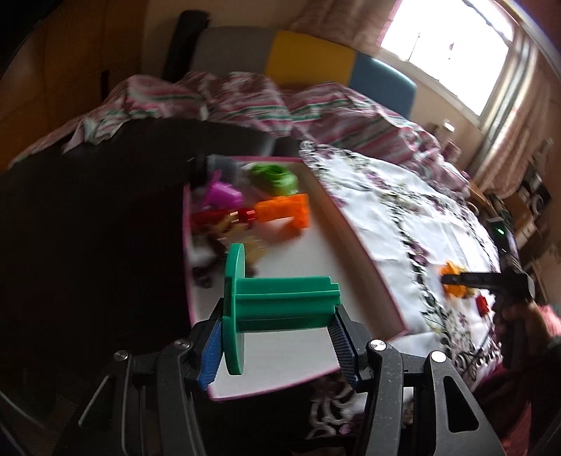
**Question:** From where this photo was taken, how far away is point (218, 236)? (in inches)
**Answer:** 6.7 inches

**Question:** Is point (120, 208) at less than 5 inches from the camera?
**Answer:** no

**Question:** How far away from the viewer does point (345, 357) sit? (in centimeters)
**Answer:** 7.9 centimeters

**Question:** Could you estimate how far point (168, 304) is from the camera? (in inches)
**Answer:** 7.3 inches

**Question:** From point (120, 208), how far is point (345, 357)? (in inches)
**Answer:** 12.4 inches

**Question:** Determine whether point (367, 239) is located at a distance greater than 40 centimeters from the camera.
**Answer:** no

